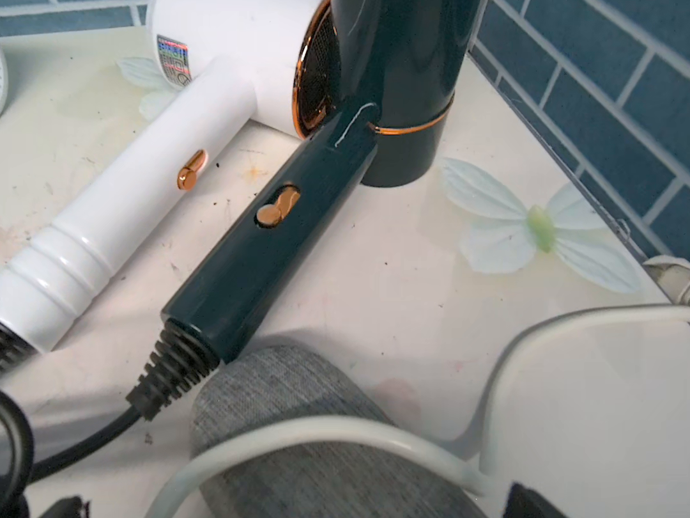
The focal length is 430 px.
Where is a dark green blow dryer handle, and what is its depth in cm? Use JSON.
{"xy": [233, 287], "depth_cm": 15.1}
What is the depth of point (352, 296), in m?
0.20
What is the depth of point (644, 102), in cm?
28.2
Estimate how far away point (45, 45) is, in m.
0.33
